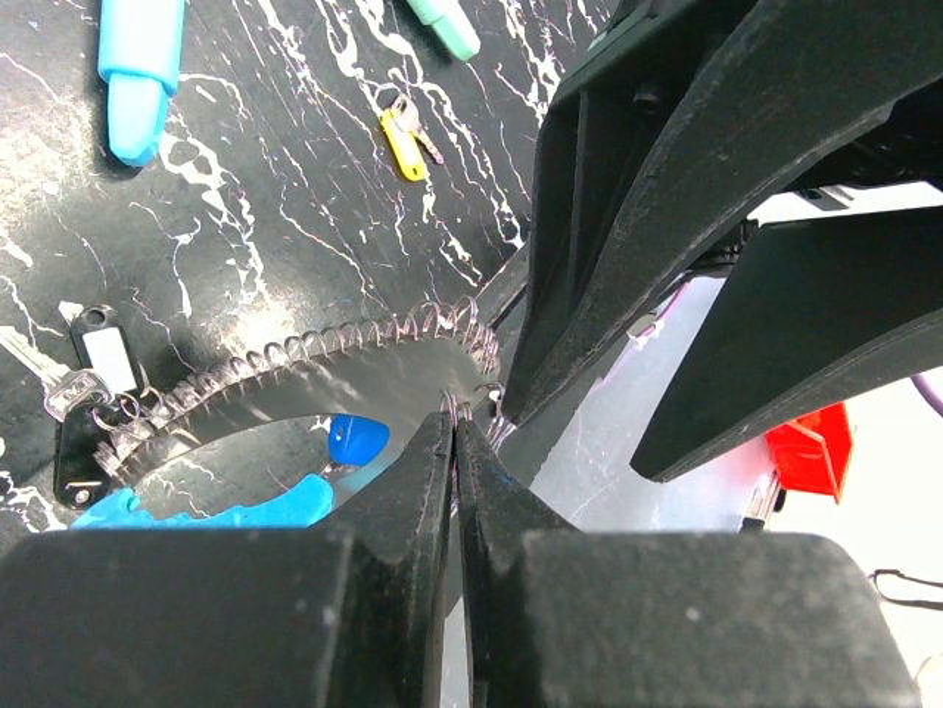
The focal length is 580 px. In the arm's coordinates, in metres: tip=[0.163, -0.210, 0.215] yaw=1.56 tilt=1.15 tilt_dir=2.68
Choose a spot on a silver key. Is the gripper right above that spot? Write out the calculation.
Silver key: at (67, 387)
Going straight down, the gripper lands at: (185, 418)
Error right in the image ≈ -0.051 m
Error up in the image ≈ 0.013 m
Image right, in the arm's axes = (cos(yaw), sin(yaw)) = (cos(1.56), sin(1.56)) = (0.011, 1.000)
Image up, in the arm's axes = (-sin(yaw), cos(yaw)) = (-1.000, 0.011)
Move = error right * image right + error up * image up = -0.051 * (0.011, 1.000) + 0.013 * (-1.000, 0.011) = (-0.014, -0.051) m
Target = tip + move = (0.163, -0.210) + (-0.014, -0.051) = (0.149, -0.261) m
Length of the move = sqrt((-0.014)^2 + (-0.051)^2) = 0.053 m
Lined up (within 0.02 m)? 0.053 >= 0.02, so no
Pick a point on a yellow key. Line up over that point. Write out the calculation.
Yellow key: at (404, 146)
Going straight down, the gripper lands at: (185, 418)
Error right in the image ≈ 0.125 m
Error up in the image ≈ 0.178 m
Image right, in the arm's axes = (cos(yaw), sin(yaw)) = (cos(1.56), sin(1.56)) = (0.011, 1.000)
Image up, in the arm's axes = (-sin(yaw), cos(yaw)) = (-1.000, 0.011)
Move = error right * image right + error up * image up = 0.125 * (0.011, 1.000) + 0.178 * (-1.000, 0.011) = (-0.177, 0.127) m
Target = tip + move = (0.163, -0.210) + (-0.177, 0.127) = (-0.014, -0.083) m
Length of the move = sqrt((-0.177)^2 + 0.127^2) = 0.218 m
Lined up before moving (within 0.02 m)? 0.218 >= 0.02, so no
